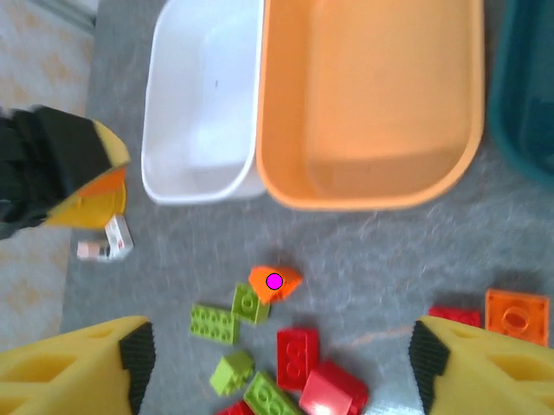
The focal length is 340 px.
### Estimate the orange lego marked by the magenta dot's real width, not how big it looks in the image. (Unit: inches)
1.8

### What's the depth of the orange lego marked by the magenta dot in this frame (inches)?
11.8

